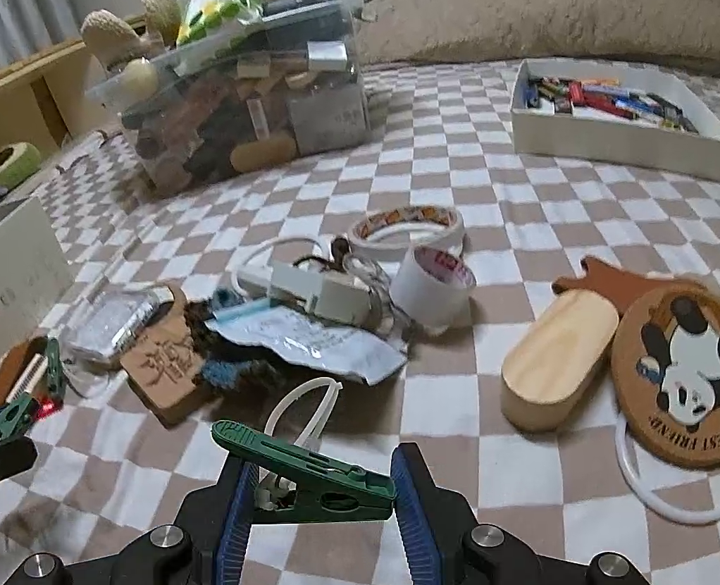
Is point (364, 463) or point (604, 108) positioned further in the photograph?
point (604, 108)

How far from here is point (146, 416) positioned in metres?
0.243

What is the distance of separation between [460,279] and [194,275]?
0.777 ft

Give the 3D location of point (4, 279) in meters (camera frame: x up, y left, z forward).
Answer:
(0.025, 0.345, 0.323)

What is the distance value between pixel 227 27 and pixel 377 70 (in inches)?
21.29

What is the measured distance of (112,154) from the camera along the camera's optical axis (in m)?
0.811

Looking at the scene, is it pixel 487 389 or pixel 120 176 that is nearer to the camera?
pixel 487 389

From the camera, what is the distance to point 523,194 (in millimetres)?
372

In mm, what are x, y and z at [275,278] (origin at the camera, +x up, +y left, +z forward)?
(9, 52, 267)

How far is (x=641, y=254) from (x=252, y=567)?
1.053 feet

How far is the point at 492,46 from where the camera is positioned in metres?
0.799

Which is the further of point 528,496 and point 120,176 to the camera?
point 120,176

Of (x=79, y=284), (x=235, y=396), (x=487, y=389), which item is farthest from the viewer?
(x=79, y=284)

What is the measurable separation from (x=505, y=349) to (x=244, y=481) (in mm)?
178

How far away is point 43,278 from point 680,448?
54.7 cm

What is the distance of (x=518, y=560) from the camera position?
0.066 meters

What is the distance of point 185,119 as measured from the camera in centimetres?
51.2

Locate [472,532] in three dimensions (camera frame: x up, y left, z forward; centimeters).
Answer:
(-4.7, -2.3, 7.6)

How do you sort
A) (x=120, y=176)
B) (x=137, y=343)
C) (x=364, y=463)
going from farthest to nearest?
(x=120, y=176) > (x=137, y=343) > (x=364, y=463)

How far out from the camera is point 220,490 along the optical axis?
0.089 metres

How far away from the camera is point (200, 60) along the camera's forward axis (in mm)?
461

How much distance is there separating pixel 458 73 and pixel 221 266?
2.062ft

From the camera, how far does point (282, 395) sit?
240mm
